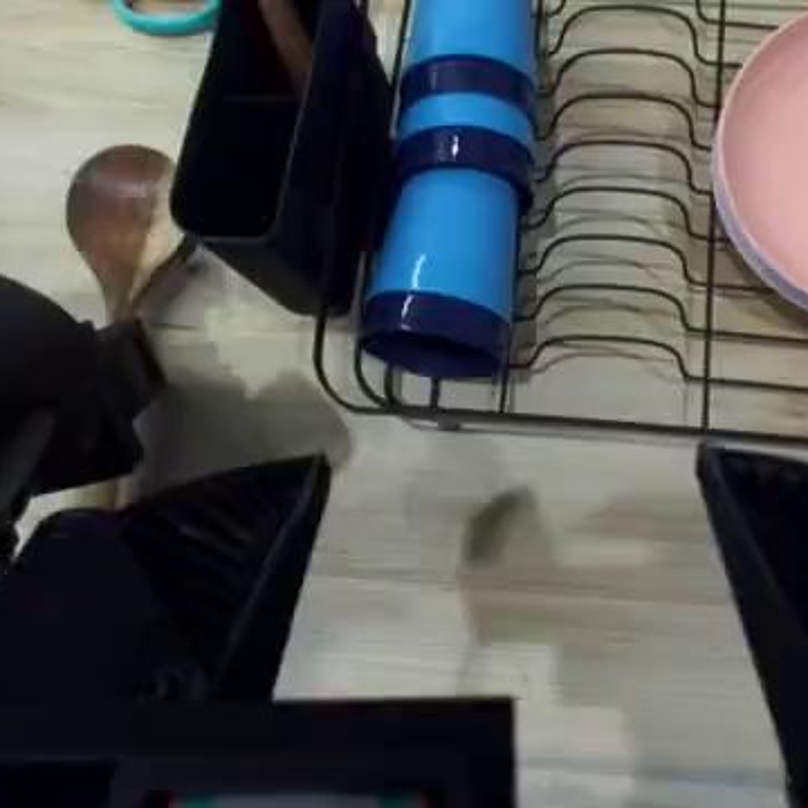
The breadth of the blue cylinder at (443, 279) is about 6.6 centimetres.
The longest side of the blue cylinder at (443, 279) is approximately 11.1 centimetres.
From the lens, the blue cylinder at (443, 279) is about 38.4 centimetres away.
